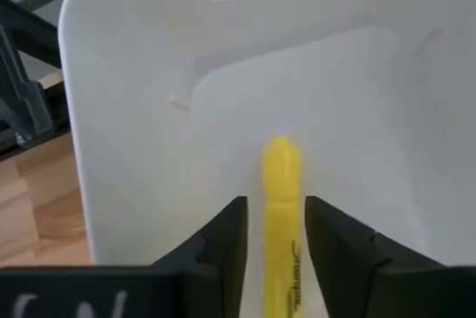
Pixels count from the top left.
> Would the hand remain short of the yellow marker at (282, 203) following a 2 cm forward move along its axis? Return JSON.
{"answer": false}
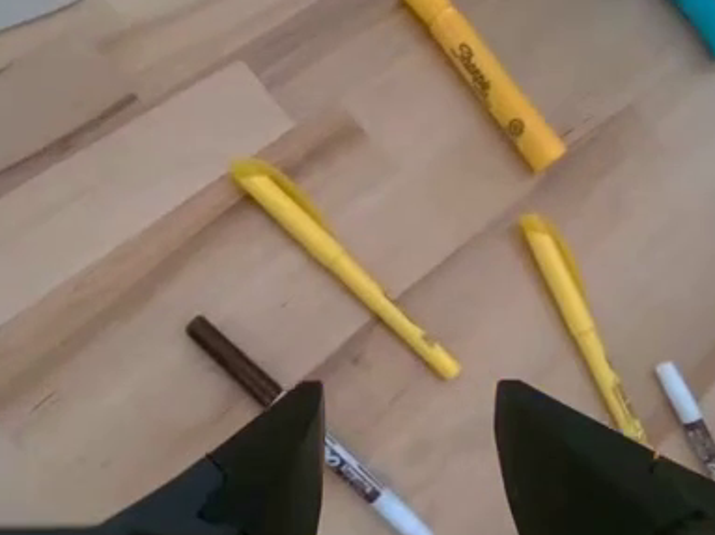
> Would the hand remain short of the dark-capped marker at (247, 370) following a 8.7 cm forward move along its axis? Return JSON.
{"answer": true}
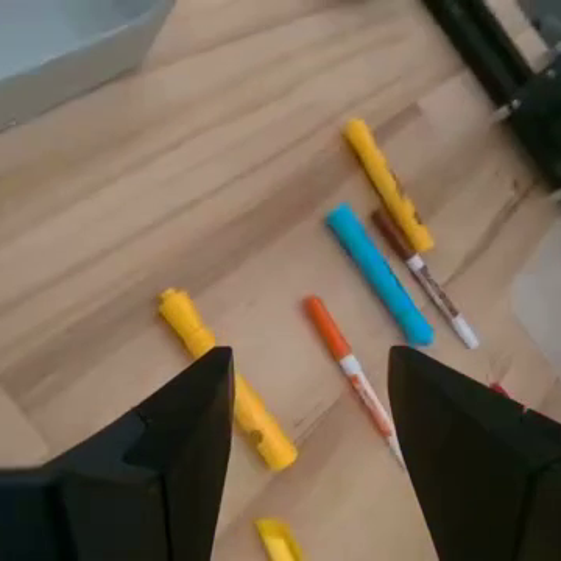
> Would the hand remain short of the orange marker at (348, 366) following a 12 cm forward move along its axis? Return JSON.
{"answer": true}
